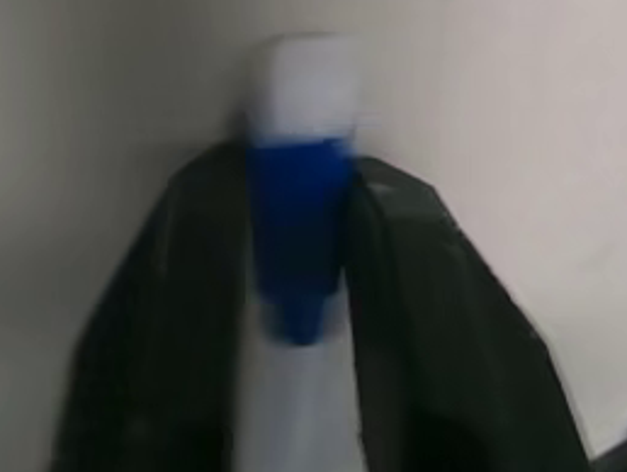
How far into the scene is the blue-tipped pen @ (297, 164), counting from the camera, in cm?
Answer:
11.5
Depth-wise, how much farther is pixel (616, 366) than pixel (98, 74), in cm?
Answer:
4.6
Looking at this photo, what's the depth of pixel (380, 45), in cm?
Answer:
10.9
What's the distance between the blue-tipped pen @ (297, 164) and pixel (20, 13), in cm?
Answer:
3.7
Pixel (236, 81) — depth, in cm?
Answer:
10.9
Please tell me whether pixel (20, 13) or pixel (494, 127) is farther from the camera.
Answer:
pixel (494, 127)
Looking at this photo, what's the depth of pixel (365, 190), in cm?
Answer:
11.5
